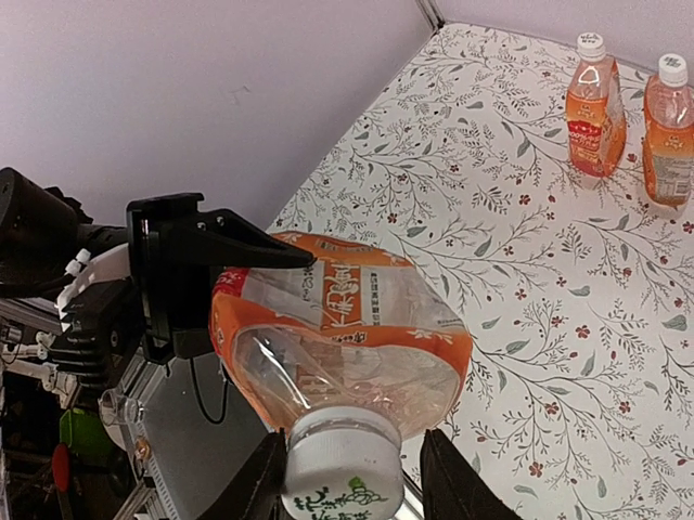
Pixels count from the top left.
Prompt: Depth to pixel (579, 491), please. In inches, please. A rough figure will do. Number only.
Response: 12

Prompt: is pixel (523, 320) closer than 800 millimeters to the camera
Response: Yes

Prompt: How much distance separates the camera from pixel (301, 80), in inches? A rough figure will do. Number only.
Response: 26

